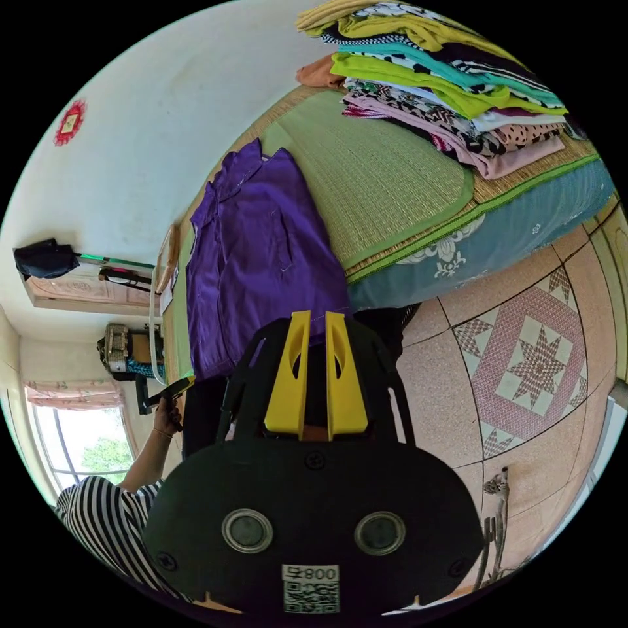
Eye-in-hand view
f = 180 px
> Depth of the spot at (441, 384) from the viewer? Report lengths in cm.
Around 57.7 centimetres.
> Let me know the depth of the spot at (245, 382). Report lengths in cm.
Depth: 7.3 centimetres.
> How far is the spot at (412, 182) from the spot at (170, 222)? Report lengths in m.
Somewhere around 1.352 metres.
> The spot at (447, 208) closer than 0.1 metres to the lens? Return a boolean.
False
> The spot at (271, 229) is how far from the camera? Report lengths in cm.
34.5 centimetres from the camera.
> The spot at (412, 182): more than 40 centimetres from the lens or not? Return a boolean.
False
